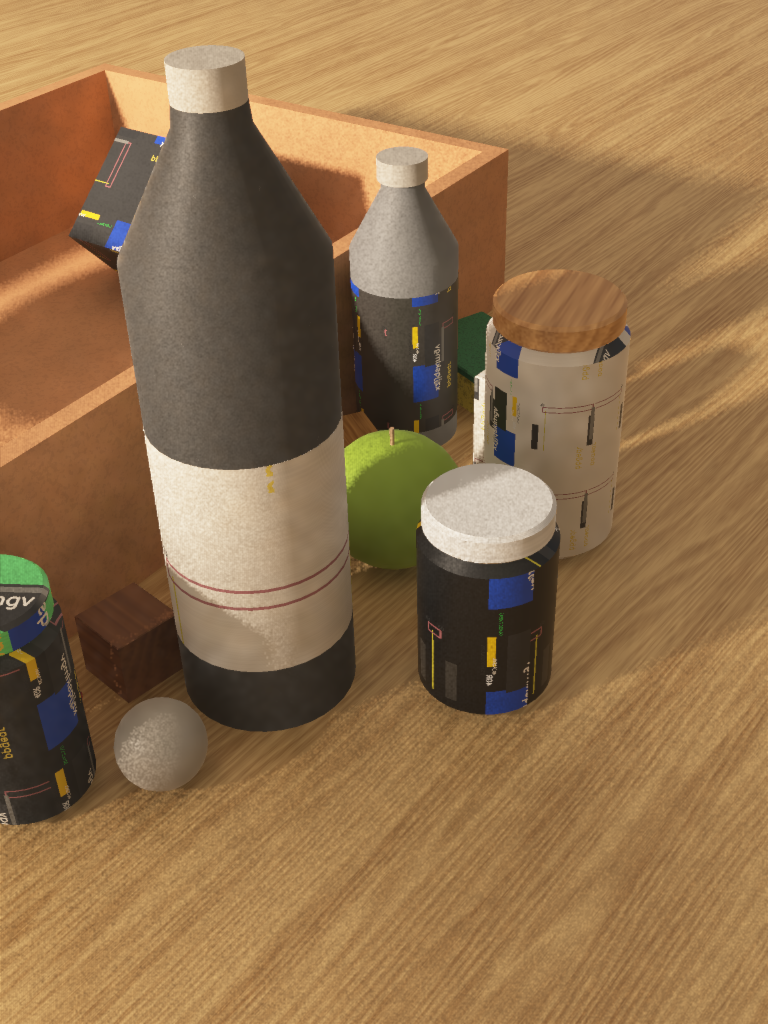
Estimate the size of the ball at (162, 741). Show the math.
True span ≈ 4.1 cm
Endpoints: (127, 777), (193, 711)
Span in pixels = √((193 − 127)² + (777 − 711)²) = 93 px
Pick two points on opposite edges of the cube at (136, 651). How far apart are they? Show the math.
True span ≈ 5.1 cm
Endpoints: (105, 598), (155, 684)
Span in pixels = √((155 − 105)² + (684 − 598)²) = 99 px
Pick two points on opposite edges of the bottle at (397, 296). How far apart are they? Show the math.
True span ≈ 6.4 cm
Endpoints: (351, 296), (457, 296)
Span in pixels = 457 − 351 = 106 px
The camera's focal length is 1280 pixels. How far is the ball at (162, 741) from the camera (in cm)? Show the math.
Distance = focal length × true span ÷ span in pixels = 1280 × 4.1 ÷ 93 = 56.4 cm
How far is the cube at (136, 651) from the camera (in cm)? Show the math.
Distance = focal length × true span ÷ span in pixels = 1280 × 5.1 ÷ 99 = 65.9 cm
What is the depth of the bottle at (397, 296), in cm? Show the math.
Distance = focal length × true span ÷ span in pixels = 1280 × 6.4 ÷ 106 = 77.3 cm
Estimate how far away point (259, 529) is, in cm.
55.2
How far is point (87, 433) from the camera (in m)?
0.65
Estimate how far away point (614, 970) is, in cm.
51.4
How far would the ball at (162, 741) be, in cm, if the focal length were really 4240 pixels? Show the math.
Distance = focal length × true span ÷ span in pixels = 4240 × 4.1 ÷ 93 = 186.9 cm
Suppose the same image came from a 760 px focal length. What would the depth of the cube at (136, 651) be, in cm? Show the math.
Distance = focal length × true span ÷ span in pixels = 760 × 5.1 ÷ 99 = 39.2 cm
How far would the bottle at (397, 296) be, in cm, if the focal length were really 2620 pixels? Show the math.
Distance = focal length × true span ÷ span in pixels = 2620 × 6.4 ÷ 106 = 158.2 cm
